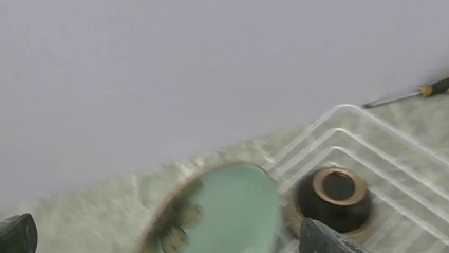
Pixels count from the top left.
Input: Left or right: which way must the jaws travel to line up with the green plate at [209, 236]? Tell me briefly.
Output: My answer: right.
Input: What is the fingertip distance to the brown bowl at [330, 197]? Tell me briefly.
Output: Estimated at 415 mm.
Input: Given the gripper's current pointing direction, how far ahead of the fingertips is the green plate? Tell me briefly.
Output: Roughly 169 mm.
